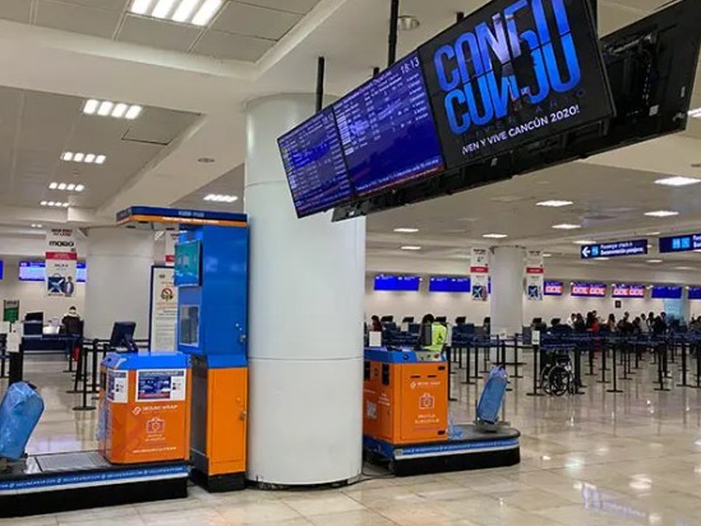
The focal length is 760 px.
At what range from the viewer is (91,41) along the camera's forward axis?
5790mm

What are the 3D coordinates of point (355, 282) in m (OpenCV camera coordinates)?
(0.05, 0.17, 6.60)

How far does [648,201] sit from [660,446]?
6.25 m

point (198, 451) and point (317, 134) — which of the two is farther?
point (198, 451)

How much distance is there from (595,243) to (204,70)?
17.3 meters

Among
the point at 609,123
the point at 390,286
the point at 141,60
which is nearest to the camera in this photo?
the point at 609,123

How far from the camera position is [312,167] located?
18.3 feet

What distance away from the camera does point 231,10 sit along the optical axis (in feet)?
17.1

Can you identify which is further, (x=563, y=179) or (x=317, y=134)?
(x=563, y=179)

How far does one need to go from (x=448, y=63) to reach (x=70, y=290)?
1567cm

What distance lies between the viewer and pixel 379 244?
2446 cm

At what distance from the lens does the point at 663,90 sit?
303 cm

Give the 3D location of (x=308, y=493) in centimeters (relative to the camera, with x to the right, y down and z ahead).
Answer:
(-34, 188, 622)

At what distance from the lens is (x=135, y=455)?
596 cm

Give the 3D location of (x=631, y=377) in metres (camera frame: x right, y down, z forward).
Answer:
(6.84, 2.78, 18.22)

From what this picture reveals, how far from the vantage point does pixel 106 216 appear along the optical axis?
16417 mm

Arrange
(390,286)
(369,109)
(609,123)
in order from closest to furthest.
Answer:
(609,123) < (369,109) < (390,286)

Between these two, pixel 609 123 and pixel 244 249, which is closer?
pixel 609 123

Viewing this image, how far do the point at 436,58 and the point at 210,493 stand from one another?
409cm

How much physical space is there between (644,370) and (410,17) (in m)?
17.8

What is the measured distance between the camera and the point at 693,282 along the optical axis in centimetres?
3546

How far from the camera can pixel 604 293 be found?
34.5 metres

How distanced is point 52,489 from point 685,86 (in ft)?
16.4
